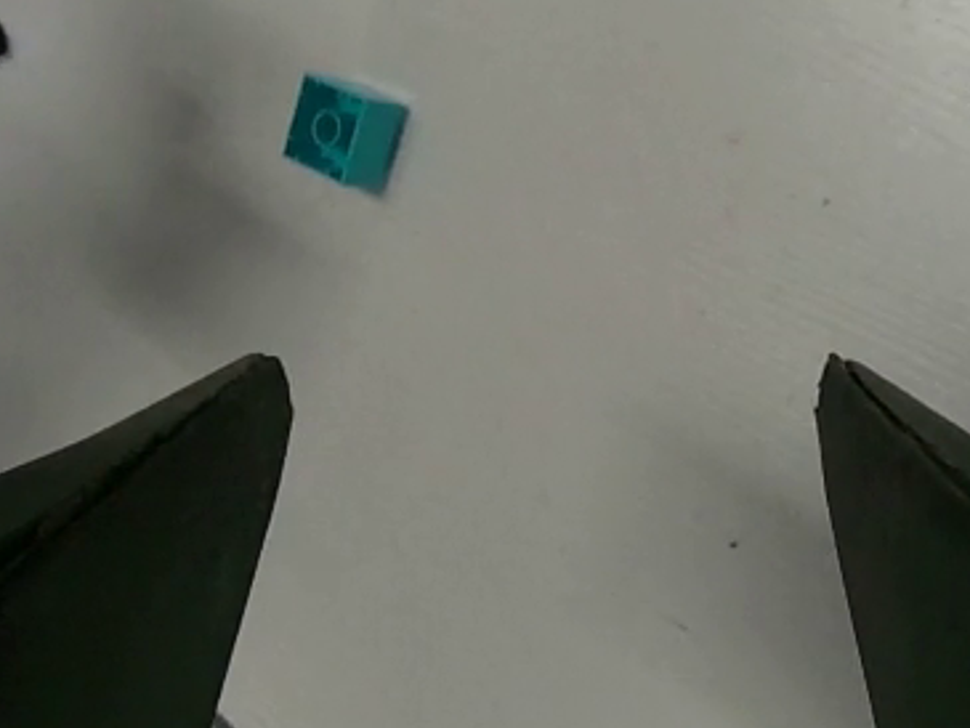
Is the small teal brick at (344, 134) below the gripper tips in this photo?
nope
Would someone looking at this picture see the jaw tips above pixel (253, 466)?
yep
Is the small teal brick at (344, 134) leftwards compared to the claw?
yep
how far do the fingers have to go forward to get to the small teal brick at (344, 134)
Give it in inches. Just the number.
7.2
